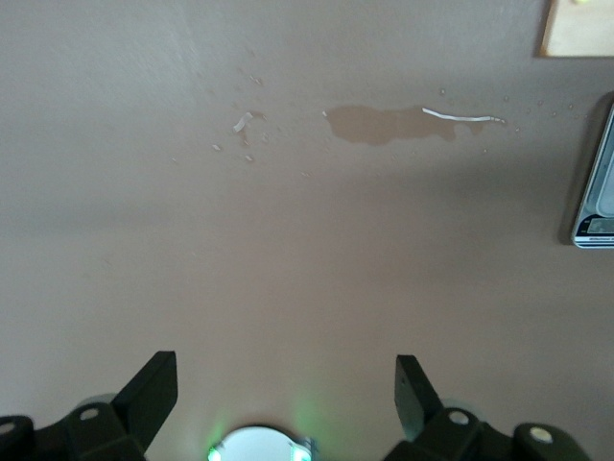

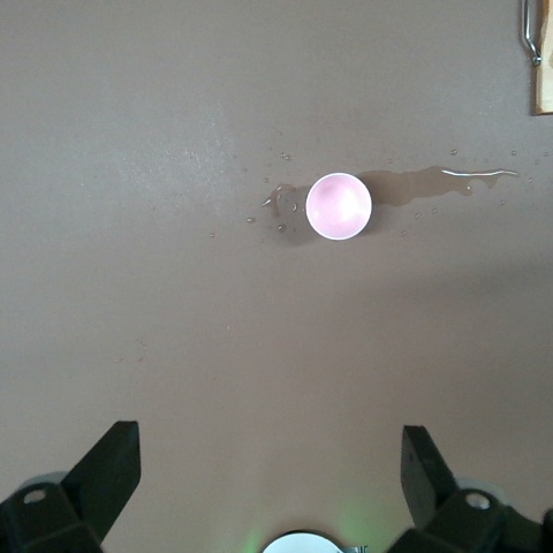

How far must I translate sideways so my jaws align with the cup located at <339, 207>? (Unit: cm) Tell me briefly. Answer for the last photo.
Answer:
5.9 cm right, more or less.
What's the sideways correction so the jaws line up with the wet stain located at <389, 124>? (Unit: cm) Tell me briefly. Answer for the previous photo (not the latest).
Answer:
Maybe 10.7 cm right.
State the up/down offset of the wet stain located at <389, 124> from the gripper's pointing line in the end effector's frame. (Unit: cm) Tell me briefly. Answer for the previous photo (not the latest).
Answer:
Shift 17.2 cm up to line up.
